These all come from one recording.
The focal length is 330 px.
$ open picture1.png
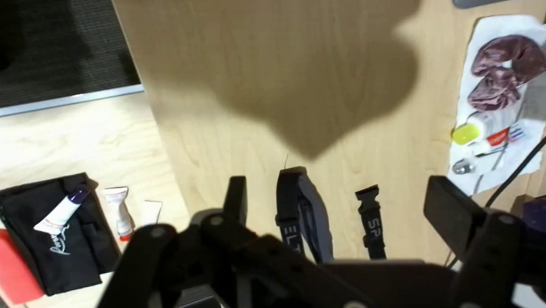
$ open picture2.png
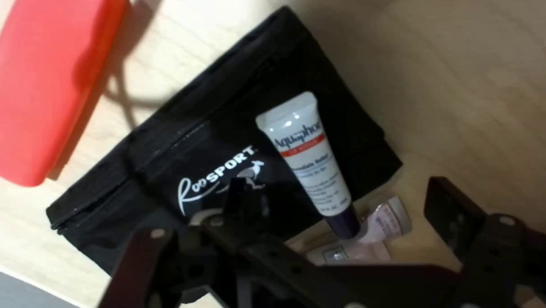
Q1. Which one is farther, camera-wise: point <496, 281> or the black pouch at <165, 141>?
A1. The black pouch at <165, 141>.

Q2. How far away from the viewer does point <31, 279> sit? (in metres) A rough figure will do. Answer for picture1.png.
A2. Approx. 0.44 m.

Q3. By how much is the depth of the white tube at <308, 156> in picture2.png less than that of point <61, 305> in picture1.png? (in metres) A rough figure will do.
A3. 0.35 m.

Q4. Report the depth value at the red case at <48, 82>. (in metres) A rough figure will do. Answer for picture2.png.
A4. Approx. 0.15 m.

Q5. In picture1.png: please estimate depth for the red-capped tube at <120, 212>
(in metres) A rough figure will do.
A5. Approx. 0.45 m.

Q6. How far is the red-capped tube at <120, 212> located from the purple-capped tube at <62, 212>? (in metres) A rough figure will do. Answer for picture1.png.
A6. Approx. 0.06 m.

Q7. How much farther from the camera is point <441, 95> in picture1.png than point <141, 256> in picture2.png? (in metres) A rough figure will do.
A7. 0.34 m.

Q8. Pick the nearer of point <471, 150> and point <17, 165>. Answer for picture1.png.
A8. Point <17, 165>.

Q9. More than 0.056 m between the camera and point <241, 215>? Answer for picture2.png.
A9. Yep.

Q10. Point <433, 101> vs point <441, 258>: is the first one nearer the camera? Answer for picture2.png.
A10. Yep.

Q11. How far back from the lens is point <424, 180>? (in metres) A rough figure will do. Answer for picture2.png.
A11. Approx. 0.19 m.

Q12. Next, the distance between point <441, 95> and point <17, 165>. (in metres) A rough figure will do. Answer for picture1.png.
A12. Approx. 0.53 m.

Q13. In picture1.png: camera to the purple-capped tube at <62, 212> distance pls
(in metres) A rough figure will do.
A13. Approx. 0.41 m.

